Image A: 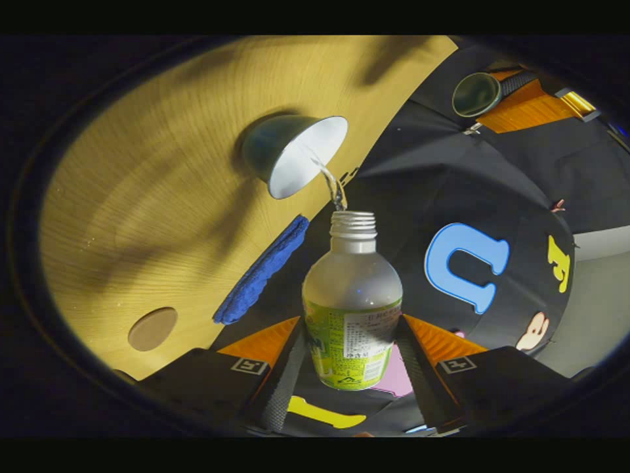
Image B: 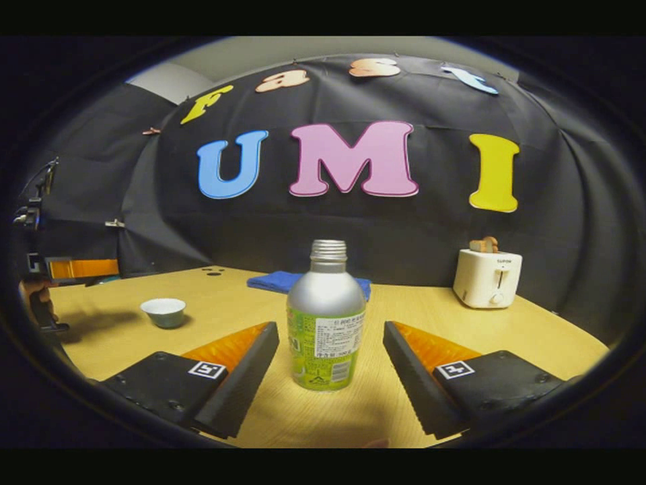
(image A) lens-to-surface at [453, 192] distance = 504 mm.
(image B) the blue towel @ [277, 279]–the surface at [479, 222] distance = 642 mm.
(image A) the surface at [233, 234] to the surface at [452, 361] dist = 254 mm.
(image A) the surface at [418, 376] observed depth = 63 mm.
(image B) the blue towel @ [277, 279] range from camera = 568 mm.
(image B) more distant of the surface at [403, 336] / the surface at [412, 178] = The surface at [412, 178].
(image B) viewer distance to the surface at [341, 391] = 168 mm.
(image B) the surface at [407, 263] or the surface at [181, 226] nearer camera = The surface at [407, 263].
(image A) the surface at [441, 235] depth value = 514 mm.
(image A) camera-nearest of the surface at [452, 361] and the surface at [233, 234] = The surface at [452, 361].
